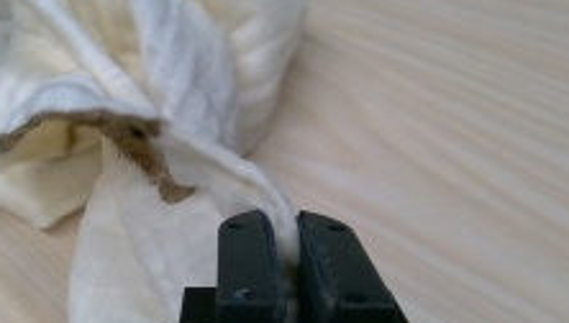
**Where along the depth axis is the point at (42, 155), counting from the camera (cm)? Round it.**
16 cm

**the point at (78, 49) or the point at (275, 16) nearer to camera**
The point at (78, 49)

**Roughly how much farther back than the point at (34, 34) is the point at (296, 26) (cm)? Round it.**
3 cm

